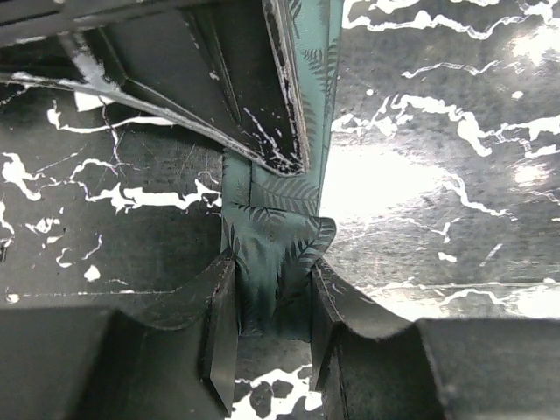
The camera's distance to the spot at pixel (x=228, y=269) comes out to 115 millimetres.
Along the camera's viewing axis, the spot at pixel (x=10, y=226) is 150 millimetres out.
Going straight from the spot at pixel (x=10, y=226) to the spot at pixel (x=96, y=232) covers 38 millimetres.
